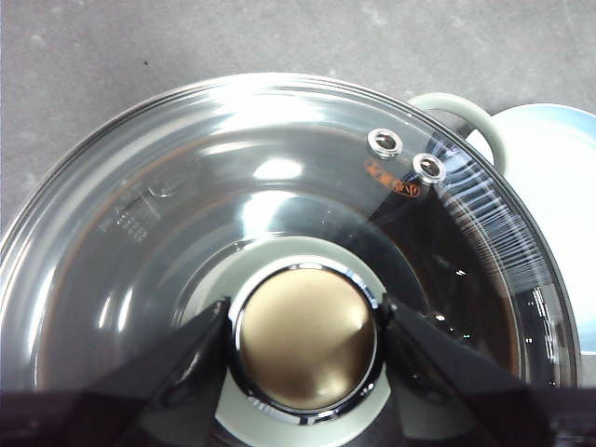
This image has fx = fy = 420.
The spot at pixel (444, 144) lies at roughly 193 mm from the camera.
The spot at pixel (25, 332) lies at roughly 155 mm from the camera.
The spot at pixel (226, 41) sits 373 mm from the camera.
